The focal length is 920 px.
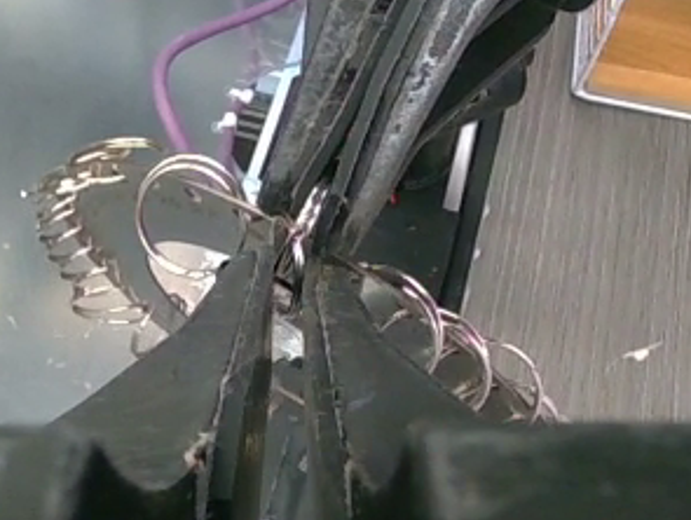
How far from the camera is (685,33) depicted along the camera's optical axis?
588mm

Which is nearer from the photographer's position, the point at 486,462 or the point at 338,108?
the point at 486,462

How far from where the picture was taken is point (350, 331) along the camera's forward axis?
0.359 feet

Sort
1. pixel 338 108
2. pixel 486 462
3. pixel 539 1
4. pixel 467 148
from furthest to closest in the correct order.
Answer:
pixel 467 148
pixel 539 1
pixel 338 108
pixel 486 462

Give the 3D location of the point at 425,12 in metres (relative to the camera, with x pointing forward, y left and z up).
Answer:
(0.138, -0.012, 0.038)

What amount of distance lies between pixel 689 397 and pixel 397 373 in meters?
0.450

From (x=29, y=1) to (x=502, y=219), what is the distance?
1.113ft

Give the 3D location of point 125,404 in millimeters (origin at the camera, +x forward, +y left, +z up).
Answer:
(87, 21, -13)

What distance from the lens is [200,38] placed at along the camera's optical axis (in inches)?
22.98

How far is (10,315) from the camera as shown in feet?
1.648

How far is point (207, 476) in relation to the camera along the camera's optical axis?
74 millimetres

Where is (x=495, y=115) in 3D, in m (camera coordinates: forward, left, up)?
(0.576, -0.094, 0.091)

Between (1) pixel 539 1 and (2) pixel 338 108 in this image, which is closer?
(2) pixel 338 108

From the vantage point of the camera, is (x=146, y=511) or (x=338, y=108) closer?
(x=146, y=511)

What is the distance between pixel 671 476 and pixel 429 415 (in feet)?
0.169

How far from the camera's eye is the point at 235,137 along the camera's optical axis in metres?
0.556

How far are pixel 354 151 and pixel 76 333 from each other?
0.391m

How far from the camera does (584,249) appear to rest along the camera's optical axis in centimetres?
53.8

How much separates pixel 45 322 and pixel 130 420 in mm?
445

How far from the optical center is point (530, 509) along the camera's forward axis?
0.035 m

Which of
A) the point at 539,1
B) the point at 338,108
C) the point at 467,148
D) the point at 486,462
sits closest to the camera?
the point at 486,462

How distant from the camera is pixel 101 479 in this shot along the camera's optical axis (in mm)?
42

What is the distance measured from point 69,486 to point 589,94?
57.3 cm
